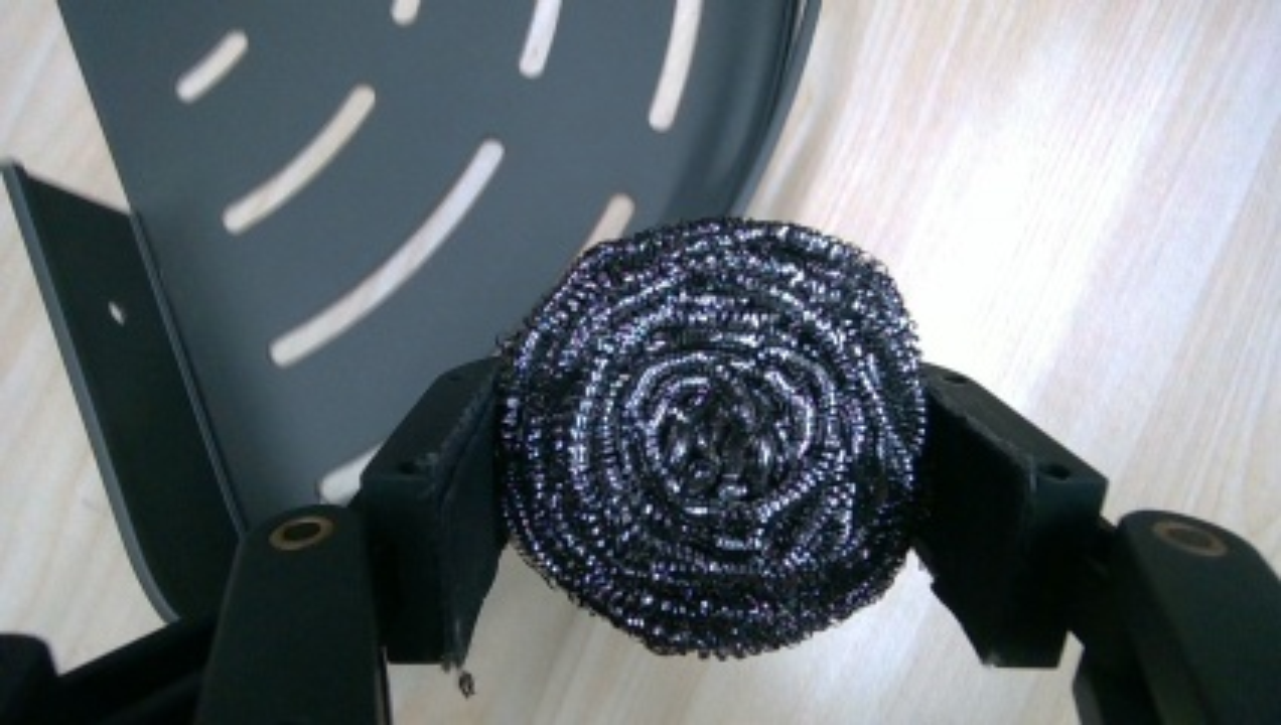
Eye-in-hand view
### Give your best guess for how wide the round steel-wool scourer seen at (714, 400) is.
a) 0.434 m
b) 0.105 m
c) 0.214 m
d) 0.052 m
d) 0.052 m

